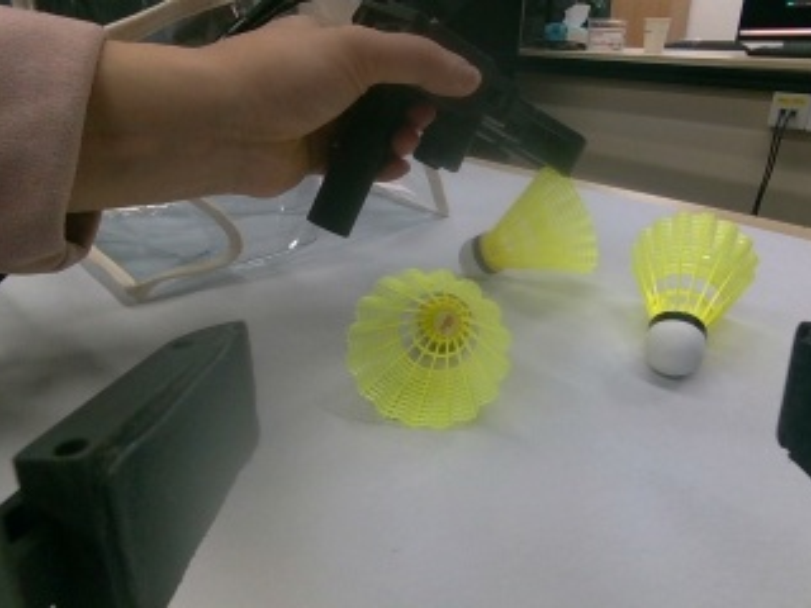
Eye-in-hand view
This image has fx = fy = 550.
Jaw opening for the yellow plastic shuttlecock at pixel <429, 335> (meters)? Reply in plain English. It's about 0.064 metres across.
